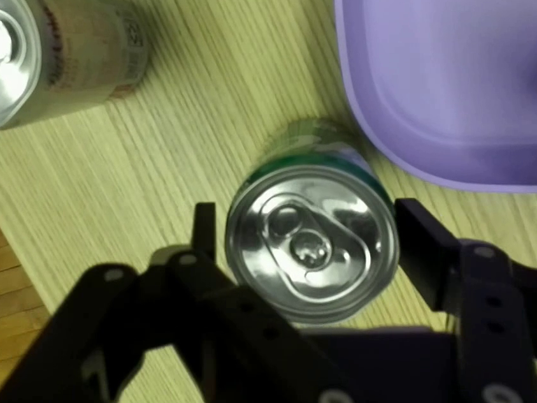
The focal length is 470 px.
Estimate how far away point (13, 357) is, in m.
1.21
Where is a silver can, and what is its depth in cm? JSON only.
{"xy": [16, 45], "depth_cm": 14.3}
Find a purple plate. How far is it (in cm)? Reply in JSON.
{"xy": [455, 16], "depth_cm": 21.6}
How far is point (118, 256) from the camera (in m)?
0.28
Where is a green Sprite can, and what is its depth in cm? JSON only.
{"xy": [310, 233], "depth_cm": 14.9}
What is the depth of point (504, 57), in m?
0.22
